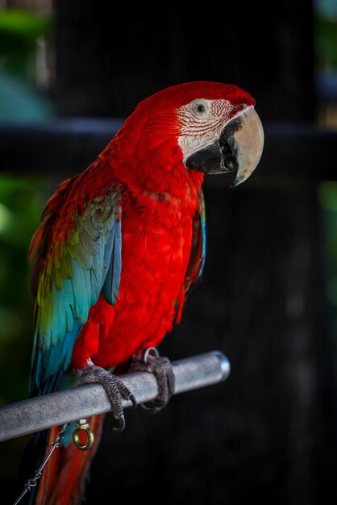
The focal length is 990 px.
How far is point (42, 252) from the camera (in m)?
1.205
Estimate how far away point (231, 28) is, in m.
1.643
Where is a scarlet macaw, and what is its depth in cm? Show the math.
Location: (129, 246)
Edges: (35, 501), (206, 81)
Size in the image = √((206 - 35)² + (501 - 81)²) = 453 px
Actual size ≈ 53.0 cm
Depth = focal length × actual size / size in the image = 990 × 53.0 / 453 = 115.8 cm
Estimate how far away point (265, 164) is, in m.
1.413
